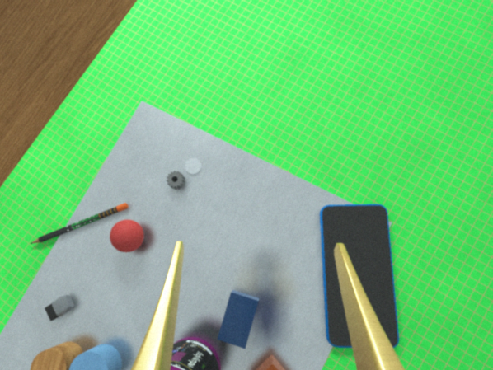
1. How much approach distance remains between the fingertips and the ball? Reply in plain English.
Measured along the approach axis, the fingertips are short of the ball by 6.1 inches.
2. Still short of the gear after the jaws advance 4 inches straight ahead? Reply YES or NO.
YES
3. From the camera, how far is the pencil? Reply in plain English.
The photo places the pencil at a depth of 17.0 inches.
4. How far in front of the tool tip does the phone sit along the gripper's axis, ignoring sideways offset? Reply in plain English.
The axial distance from the jaws to the phone is 5.4 inches.
